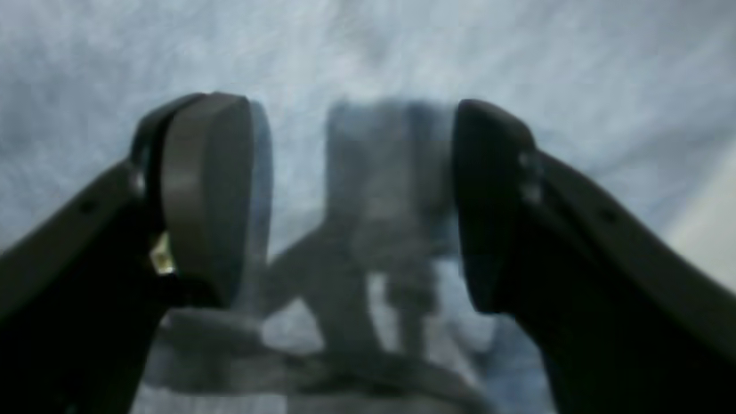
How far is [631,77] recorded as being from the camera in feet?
0.419

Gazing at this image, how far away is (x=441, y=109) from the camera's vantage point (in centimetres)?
13.0

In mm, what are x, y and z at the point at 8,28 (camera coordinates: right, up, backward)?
(-99, 49, -126)

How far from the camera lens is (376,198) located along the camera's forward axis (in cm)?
13.6

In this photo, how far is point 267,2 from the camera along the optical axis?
0.124 m

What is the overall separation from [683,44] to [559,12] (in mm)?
33

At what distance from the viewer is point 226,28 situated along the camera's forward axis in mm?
126

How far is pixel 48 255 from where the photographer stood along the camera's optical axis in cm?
6.5

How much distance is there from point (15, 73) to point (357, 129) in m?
0.097

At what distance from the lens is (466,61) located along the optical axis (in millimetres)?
127

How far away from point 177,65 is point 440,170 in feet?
0.255

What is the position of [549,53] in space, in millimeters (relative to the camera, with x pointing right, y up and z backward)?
(47, 40, -126)

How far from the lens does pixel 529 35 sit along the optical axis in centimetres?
12.5

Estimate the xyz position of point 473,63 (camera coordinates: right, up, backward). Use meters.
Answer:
(0.028, 0.038, -0.127)

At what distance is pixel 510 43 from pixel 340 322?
0.091 meters

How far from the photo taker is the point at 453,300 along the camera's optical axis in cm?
14.0

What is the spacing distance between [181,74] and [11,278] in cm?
8.4
